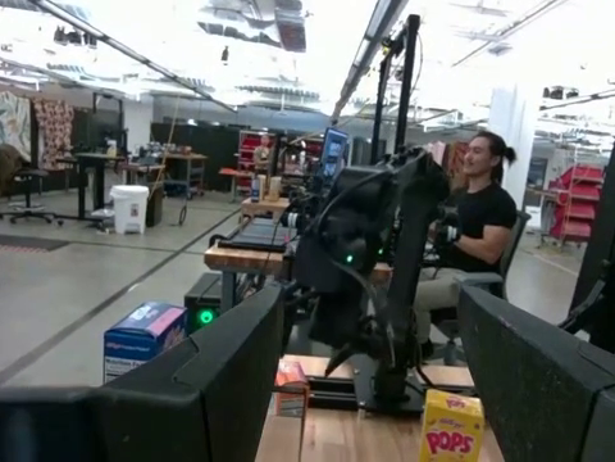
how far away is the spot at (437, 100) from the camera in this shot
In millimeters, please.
That's 5082 mm.
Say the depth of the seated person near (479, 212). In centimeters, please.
Maybe 208.5 cm.
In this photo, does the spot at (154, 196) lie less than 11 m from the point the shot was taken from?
Yep.
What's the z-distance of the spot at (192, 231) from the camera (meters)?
The spot at (192, 231) sits about 5.910 m away.
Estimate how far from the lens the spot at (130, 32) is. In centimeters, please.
It's 526.2 cm away.
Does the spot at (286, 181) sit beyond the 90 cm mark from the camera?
Yep.
